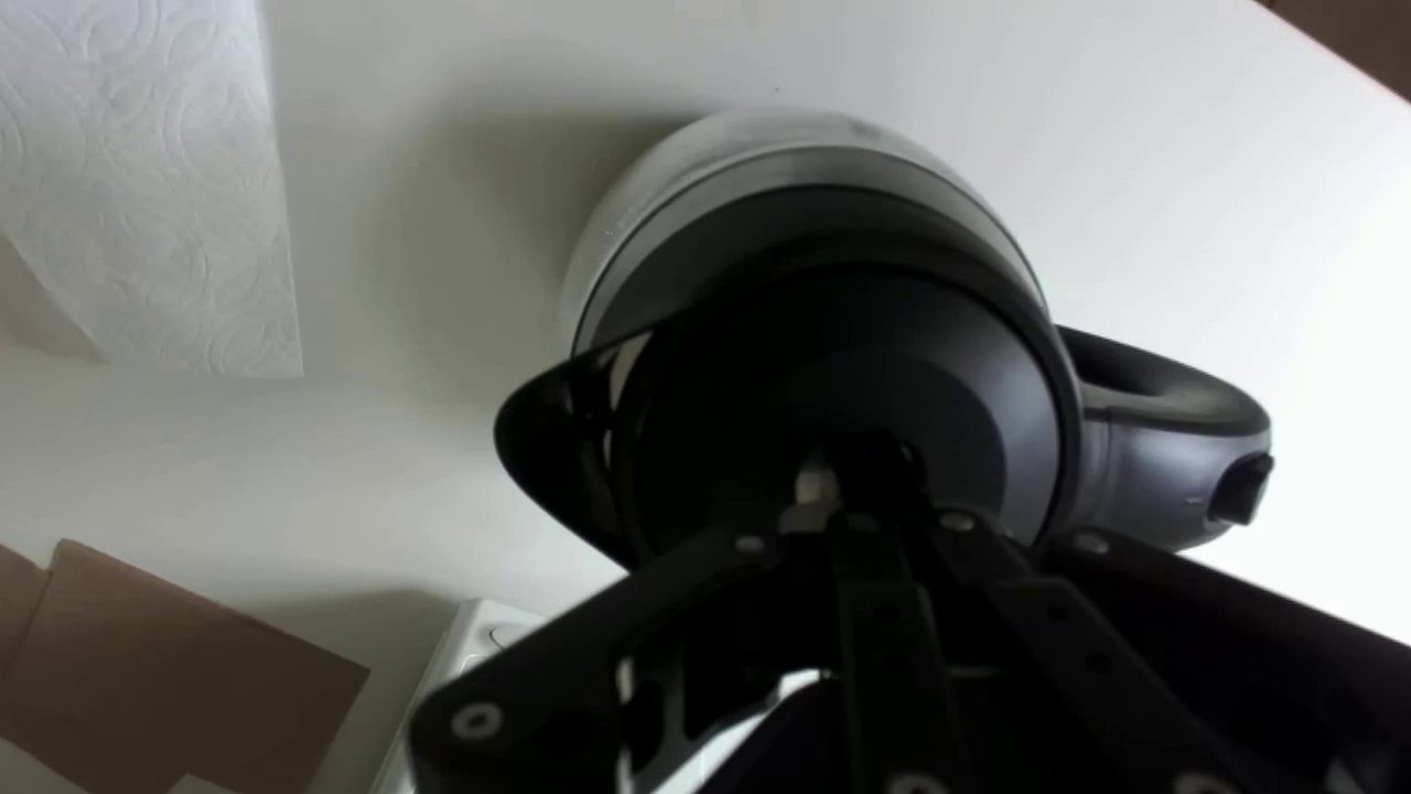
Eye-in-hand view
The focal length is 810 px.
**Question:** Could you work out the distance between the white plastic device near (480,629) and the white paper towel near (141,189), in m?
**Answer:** 0.243 m

